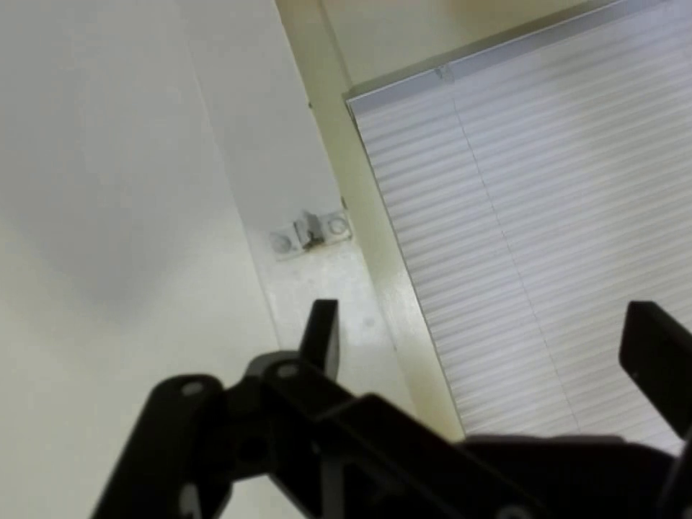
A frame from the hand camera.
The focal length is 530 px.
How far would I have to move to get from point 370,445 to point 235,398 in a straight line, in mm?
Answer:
around 41 millimeters
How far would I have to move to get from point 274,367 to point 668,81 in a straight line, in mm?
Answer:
around 847 millimeters
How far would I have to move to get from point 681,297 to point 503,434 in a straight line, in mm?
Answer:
around 308 millimeters
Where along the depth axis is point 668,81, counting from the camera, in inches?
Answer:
around 29.4 inches
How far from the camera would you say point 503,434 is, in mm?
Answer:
around 689 millimeters
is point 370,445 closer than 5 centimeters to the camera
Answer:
no
